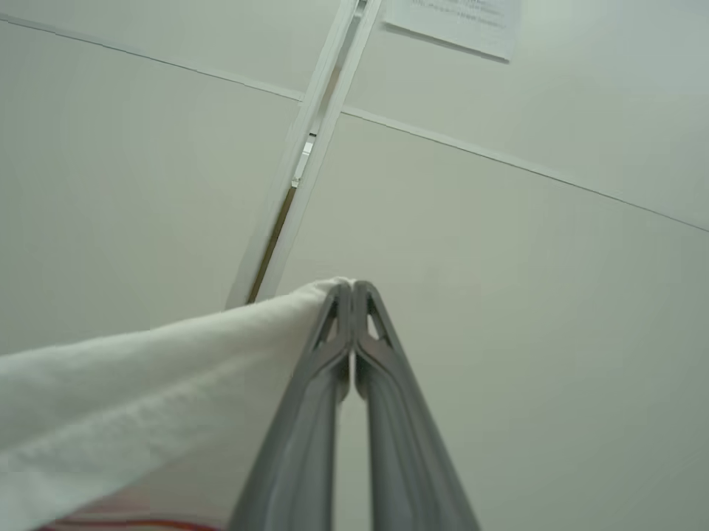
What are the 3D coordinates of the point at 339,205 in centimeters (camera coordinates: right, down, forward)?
(-3.1, -12.6, 76.4)

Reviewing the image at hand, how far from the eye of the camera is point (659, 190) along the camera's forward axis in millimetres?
840

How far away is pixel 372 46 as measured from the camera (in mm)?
848

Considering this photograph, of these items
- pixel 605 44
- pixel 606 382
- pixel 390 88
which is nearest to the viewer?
pixel 606 382

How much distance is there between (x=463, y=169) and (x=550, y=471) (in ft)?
2.036

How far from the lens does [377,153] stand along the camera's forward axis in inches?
31.23

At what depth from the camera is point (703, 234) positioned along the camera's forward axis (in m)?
0.826

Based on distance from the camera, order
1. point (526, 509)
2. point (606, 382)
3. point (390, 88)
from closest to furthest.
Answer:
point (526, 509)
point (606, 382)
point (390, 88)

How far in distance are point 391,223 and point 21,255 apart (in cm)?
75.4

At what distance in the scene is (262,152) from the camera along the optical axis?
77.8 centimetres

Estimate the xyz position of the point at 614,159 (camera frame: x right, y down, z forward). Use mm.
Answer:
(595, -243, 845)

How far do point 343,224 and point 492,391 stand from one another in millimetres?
440

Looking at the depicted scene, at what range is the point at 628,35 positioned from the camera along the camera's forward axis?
36.37 inches

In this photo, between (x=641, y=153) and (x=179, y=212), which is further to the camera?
(x=641, y=153)

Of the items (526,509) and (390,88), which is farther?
(390,88)

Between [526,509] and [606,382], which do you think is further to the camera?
[606,382]

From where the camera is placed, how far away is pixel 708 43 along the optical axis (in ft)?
3.106

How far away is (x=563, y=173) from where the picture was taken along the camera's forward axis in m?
0.825

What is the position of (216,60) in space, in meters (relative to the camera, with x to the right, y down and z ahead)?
(-0.317, -0.472, 0.812)

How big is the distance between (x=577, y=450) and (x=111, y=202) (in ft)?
3.444

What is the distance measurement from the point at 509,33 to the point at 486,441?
3.058ft

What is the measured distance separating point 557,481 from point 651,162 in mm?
732

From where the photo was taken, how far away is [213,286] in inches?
28.07
